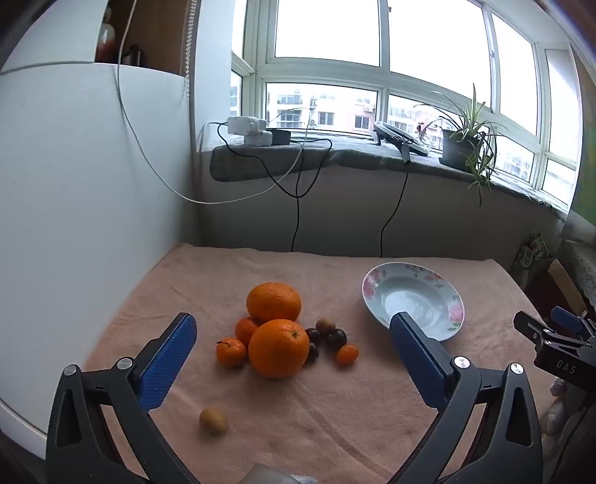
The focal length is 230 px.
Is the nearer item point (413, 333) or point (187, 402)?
point (413, 333)

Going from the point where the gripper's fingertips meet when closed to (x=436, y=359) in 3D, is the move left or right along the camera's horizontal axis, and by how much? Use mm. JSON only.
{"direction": "right", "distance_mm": 51}

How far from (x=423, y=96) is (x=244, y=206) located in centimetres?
124.4

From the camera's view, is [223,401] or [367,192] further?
[367,192]

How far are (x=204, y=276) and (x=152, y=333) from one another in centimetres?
14.9

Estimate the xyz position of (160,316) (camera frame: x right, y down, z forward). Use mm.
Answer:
(-206, 106, 301)

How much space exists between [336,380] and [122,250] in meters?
0.367

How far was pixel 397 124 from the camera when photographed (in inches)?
43.66

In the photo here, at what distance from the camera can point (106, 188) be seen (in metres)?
0.244

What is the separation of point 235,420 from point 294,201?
475 mm

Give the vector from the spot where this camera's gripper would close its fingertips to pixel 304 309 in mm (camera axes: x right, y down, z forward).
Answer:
(17, 59, 205)

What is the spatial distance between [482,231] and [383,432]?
0.708m

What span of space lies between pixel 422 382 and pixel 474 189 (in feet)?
2.275

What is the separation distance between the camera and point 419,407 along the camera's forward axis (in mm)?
187

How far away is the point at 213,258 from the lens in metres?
0.440

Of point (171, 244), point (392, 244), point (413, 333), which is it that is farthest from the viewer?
point (392, 244)

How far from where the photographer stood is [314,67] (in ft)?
3.091

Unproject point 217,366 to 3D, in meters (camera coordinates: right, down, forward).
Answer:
(-0.093, 0.145, 0.242)

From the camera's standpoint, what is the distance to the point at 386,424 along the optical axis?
177 millimetres

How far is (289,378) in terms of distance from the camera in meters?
0.236

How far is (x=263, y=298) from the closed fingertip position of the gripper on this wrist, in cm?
15.7

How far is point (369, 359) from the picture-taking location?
0.258 meters

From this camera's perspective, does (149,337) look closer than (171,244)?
Yes

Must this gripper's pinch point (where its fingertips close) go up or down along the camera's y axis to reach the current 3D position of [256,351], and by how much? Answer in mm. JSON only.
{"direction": "down", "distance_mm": 73}

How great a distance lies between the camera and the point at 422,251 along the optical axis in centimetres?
60.4

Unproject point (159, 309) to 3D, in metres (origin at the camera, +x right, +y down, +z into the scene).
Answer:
(-0.214, 0.099, 0.312)

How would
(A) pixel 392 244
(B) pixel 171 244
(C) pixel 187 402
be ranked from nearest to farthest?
(C) pixel 187 402
(B) pixel 171 244
(A) pixel 392 244
